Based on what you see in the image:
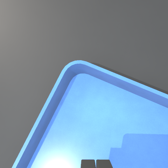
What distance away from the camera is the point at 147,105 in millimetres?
267

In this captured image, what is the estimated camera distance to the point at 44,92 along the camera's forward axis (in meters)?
0.29

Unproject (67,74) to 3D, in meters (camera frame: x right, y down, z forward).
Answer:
(-0.019, -0.012, 0.263)

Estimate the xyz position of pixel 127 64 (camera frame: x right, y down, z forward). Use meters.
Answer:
(0.055, -0.024, 0.286)

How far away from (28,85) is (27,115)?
0.04 m

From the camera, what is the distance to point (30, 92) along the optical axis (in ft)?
0.96

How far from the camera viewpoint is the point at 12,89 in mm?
297

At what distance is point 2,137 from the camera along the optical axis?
280mm

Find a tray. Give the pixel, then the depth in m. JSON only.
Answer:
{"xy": [113, 124], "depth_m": 0.265}

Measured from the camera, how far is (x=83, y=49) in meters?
0.30

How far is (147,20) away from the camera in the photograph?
29.9cm

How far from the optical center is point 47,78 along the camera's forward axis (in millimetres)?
295
